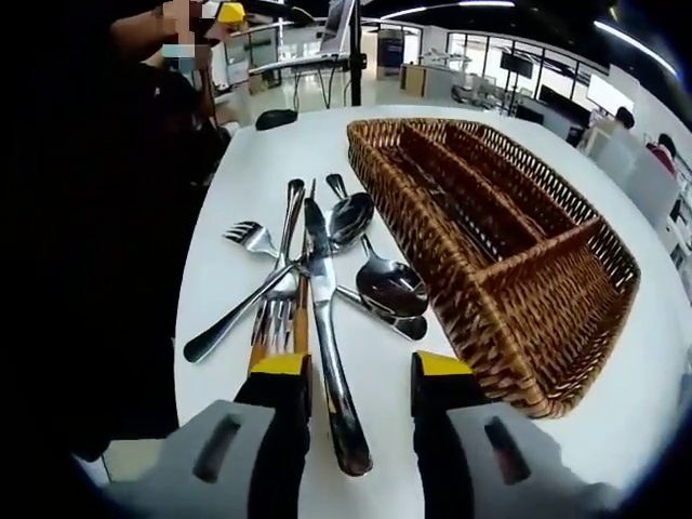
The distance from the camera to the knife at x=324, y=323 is 14.7 centimeters.
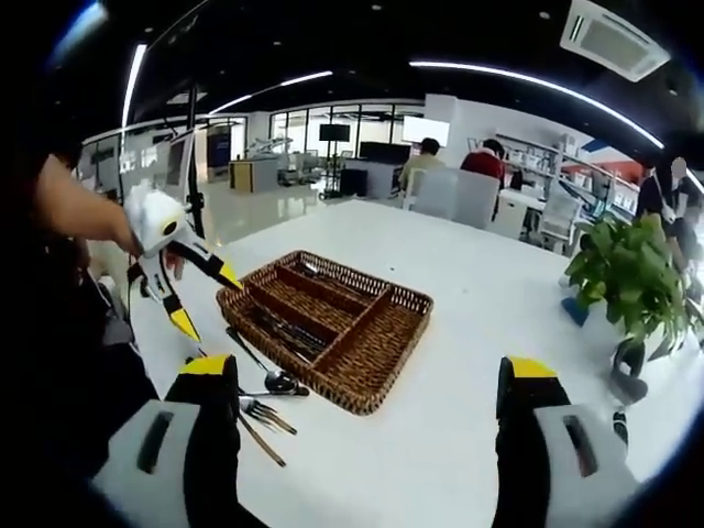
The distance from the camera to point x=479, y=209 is 109.8 centimeters.
